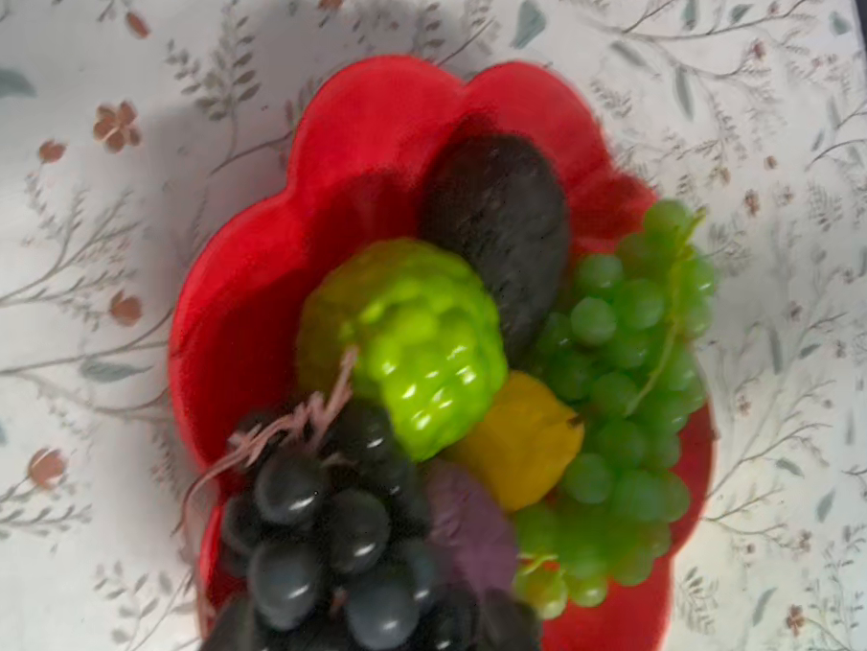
Can you estimate how far the fruit bowl at (390,110) is from the bumpy lime-green fruit at (402,302)? Reply in plain English. About 7.2 centimetres, straight-line.
Is the bumpy lime-green fruit small enough across to fit a 4 centimetres opening? no
How far away does the fruit bowl sit from the point where this was shot? Reply in plain English. The depth is 23.8 centimetres.
